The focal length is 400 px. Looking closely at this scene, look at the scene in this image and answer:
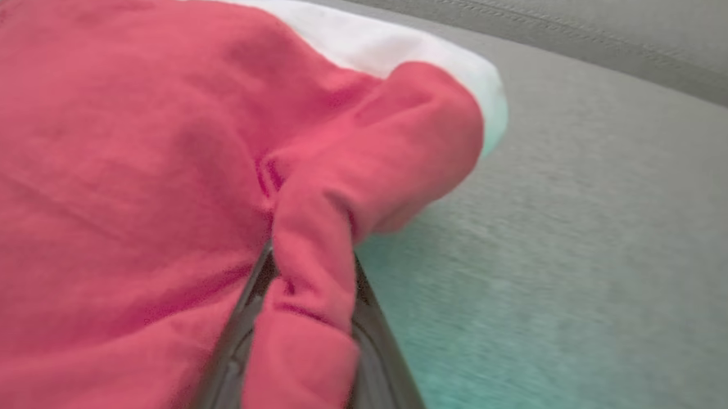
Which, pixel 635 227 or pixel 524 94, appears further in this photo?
pixel 524 94

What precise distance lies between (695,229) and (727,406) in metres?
0.072

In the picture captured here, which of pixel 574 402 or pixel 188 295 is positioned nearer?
pixel 188 295

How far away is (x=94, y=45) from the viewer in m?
0.107

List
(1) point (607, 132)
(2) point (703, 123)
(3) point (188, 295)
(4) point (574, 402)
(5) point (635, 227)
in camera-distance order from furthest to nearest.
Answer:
(2) point (703, 123)
(1) point (607, 132)
(5) point (635, 227)
(4) point (574, 402)
(3) point (188, 295)

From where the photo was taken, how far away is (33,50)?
0.107 metres

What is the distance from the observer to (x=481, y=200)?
15.9 centimetres

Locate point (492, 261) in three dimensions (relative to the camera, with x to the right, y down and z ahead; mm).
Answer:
(42, 19, 141)

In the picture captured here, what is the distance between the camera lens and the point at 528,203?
6.44 inches

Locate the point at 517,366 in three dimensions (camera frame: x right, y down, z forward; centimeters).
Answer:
(4.2, 4.5, 11.9)

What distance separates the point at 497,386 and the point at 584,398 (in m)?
0.024

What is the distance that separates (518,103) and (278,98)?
14.1cm

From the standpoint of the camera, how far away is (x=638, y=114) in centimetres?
22.7

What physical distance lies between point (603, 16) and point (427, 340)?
1.250 ft

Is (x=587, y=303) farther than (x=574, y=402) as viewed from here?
Yes

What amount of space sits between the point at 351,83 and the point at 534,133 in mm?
112

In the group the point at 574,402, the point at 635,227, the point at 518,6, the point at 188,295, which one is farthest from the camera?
the point at 518,6

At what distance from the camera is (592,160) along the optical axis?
19.0 cm

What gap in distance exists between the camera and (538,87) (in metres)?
0.226

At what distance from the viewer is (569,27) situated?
380 millimetres

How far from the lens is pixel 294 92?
0.114 meters

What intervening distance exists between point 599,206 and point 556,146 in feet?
0.113

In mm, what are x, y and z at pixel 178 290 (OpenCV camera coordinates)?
(-42, 20, 86)
